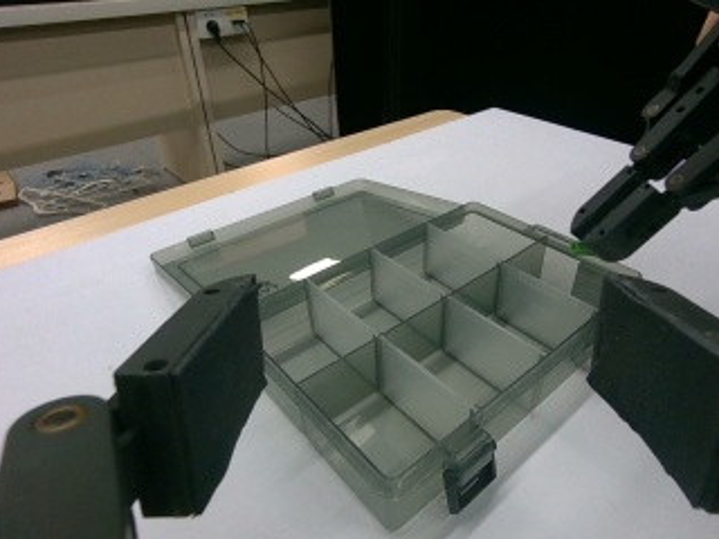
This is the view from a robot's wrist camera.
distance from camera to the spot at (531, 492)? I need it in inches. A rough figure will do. 8 in
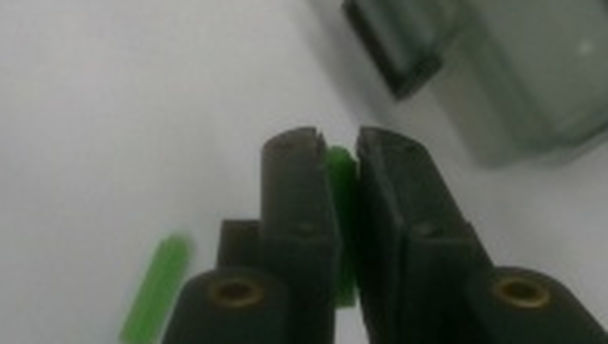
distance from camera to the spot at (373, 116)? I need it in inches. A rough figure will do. 6 in
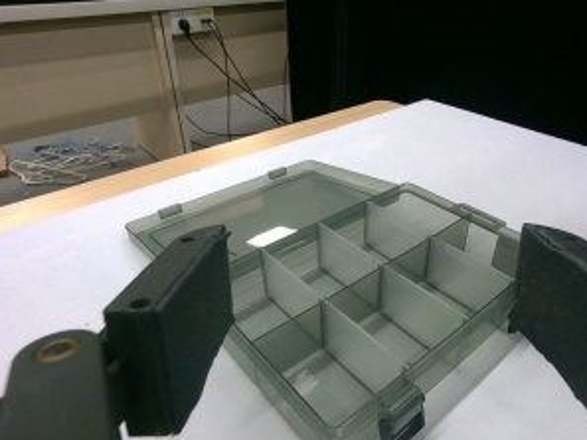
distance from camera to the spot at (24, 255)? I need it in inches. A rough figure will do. 14 in
